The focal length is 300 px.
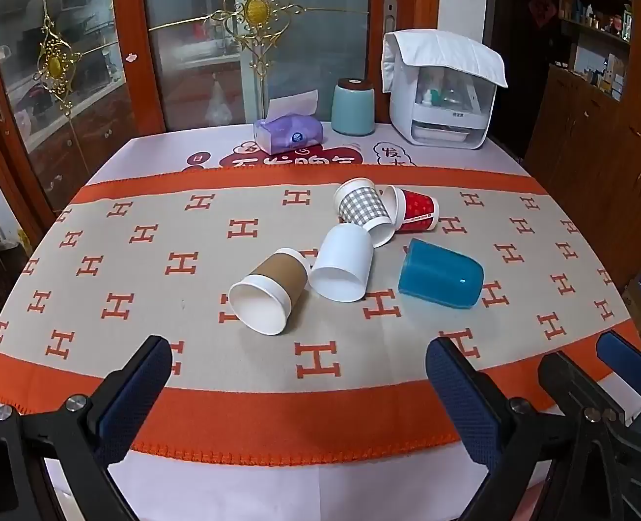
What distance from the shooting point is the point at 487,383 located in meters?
0.08

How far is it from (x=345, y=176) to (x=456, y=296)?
0.33m

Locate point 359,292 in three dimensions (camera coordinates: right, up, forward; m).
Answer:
(0.045, -0.037, 0.349)

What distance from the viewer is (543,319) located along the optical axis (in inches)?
13.81

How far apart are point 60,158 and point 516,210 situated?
68.31 inches

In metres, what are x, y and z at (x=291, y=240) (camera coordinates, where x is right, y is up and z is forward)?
(-0.042, 0.030, 0.442)

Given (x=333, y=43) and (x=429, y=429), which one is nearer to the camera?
(x=429, y=429)

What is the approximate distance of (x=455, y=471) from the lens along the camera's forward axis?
8.89 inches

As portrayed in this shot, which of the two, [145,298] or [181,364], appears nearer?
[181,364]

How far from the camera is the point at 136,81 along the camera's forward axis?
623 mm

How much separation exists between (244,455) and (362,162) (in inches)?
22.59

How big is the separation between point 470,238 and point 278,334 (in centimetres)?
34.9

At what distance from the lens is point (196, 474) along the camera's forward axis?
0.21 m

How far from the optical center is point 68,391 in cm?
24.2

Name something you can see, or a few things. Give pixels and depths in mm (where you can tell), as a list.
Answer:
- glass doors (198, 43)
- brown cup (269, 289): 294 mm
- table (542, 274): 411 mm
- fallen cups (340, 264): 335 mm
- counter (149, 264): 395 mm

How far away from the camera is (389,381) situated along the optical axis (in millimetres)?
298

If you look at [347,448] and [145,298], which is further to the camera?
[145,298]

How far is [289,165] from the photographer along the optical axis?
59.7cm
